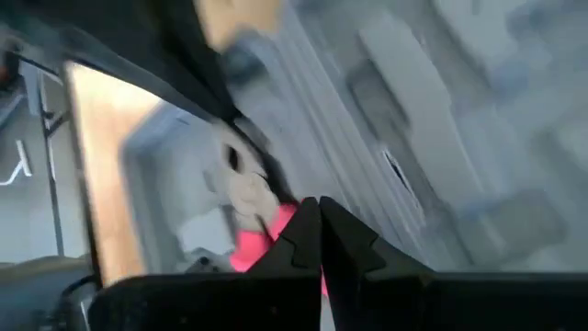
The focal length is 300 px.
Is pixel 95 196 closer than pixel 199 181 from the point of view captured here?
No

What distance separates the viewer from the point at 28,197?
188.1cm

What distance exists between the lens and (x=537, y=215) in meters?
0.090

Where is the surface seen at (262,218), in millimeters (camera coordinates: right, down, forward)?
(-13, 23, 128)

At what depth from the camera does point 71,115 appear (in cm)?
26.7

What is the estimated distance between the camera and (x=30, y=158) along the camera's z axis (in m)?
1.898

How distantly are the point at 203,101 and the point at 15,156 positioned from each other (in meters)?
2.640

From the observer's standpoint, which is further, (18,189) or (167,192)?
(18,189)

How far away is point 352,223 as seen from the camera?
0.084 meters

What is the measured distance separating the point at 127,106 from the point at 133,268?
119 millimetres

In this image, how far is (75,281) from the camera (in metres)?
0.228

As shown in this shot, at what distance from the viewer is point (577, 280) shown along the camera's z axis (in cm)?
3.6

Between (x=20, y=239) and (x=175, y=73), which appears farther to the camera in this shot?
(x=20, y=239)

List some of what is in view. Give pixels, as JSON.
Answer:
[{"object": "pink handle", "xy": [267, 243]}]

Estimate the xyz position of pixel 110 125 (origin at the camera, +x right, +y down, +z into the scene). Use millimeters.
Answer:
(-143, -32, 232)

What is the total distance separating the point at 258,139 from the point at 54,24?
0.083m

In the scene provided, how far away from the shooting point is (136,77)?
0.413 feet

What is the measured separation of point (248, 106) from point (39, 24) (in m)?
0.079
